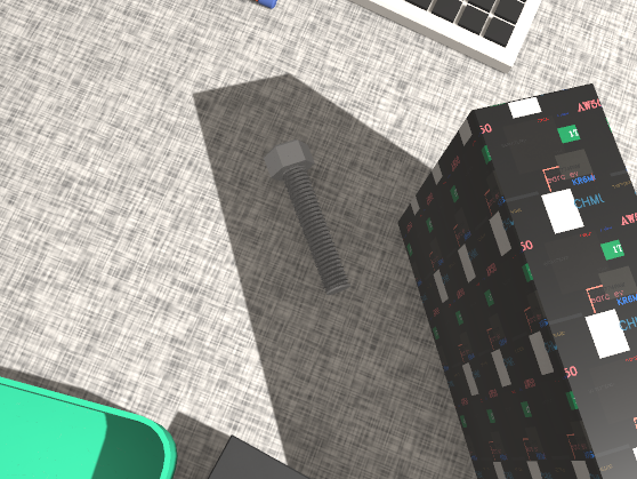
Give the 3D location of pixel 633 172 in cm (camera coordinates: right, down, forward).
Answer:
(20.7, -4.4, 52.8)

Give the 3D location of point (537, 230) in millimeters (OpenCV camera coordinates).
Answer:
(90, -4, 330)

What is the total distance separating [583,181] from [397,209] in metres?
0.179

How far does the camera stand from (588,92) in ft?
1.147

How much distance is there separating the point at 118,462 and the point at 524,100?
0.949ft

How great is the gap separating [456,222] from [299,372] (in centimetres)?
14.0

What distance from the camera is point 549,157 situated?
0.339 meters

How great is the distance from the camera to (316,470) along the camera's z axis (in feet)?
1.504

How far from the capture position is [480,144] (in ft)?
1.124

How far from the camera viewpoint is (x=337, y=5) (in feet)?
1.774

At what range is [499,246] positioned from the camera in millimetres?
349

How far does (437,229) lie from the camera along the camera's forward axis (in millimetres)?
427

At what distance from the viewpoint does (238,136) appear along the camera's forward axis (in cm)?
50.8

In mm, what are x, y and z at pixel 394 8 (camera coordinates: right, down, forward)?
(50, -152, 529)

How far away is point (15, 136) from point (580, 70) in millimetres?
372

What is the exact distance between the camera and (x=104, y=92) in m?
0.508

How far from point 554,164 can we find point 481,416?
0.157 meters
